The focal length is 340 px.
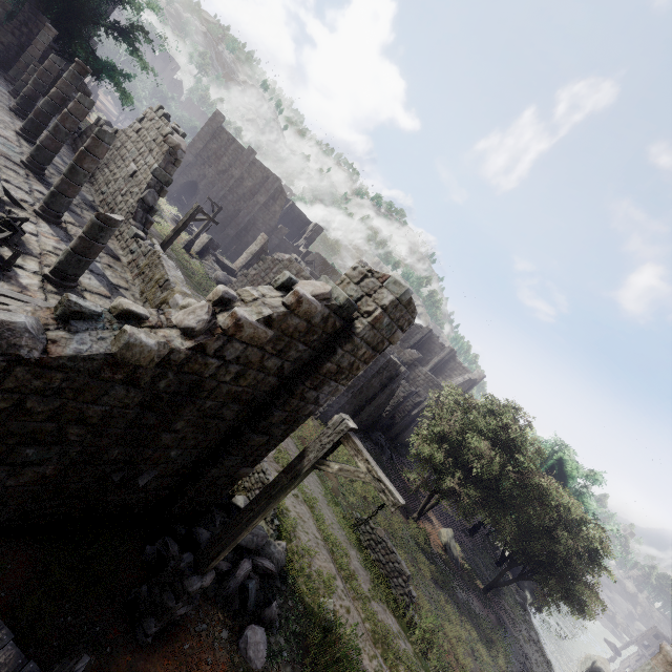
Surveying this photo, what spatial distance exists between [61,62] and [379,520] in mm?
25833

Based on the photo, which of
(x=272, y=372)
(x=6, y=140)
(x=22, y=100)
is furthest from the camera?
(x=22, y=100)

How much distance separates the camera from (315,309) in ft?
18.8

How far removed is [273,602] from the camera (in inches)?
307

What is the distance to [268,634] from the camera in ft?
23.1

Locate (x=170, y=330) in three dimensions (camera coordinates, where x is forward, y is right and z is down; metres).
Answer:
(4.68, -2.30, -0.08)

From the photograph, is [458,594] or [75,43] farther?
[75,43]

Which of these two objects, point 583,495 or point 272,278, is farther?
point 583,495

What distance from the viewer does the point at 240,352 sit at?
17.5 ft

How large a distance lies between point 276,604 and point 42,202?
12.9m

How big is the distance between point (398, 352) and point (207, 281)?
24145 mm

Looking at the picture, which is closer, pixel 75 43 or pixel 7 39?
pixel 7 39

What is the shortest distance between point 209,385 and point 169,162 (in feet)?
39.5

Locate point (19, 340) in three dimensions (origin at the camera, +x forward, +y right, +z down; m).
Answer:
(3.38, -3.19, 0.05)

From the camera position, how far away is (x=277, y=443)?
306 inches

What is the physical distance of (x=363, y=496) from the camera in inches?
663

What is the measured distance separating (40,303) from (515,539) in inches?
968

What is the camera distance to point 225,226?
149 ft

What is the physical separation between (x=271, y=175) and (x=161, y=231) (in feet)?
72.8

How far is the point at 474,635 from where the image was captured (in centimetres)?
1455

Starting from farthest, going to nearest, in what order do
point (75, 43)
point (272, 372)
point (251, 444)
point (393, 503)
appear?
point (75, 43) > point (251, 444) > point (272, 372) > point (393, 503)

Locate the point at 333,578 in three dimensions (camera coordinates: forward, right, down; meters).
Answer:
(9.96, -0.08, 7.17)

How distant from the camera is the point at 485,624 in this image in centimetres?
1673
